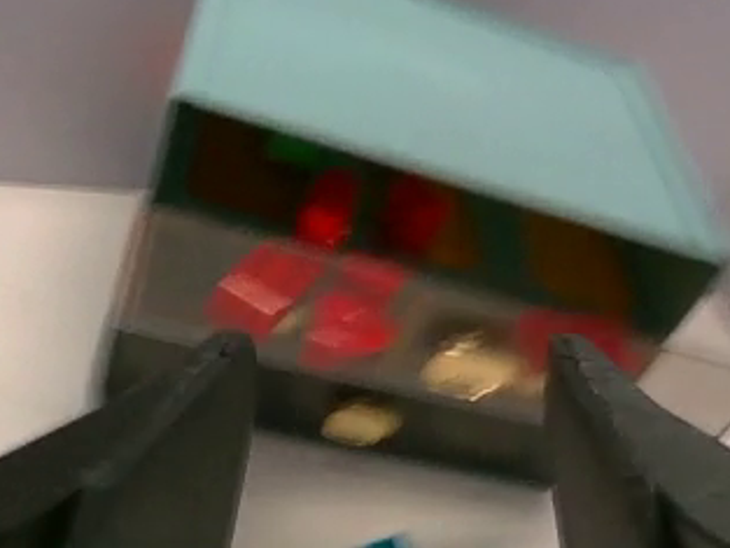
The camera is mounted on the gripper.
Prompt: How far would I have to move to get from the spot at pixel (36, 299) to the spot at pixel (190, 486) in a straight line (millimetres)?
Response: 535 mm

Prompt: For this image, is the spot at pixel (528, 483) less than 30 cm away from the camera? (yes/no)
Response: no

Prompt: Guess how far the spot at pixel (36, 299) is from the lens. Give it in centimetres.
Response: 61.7 cm

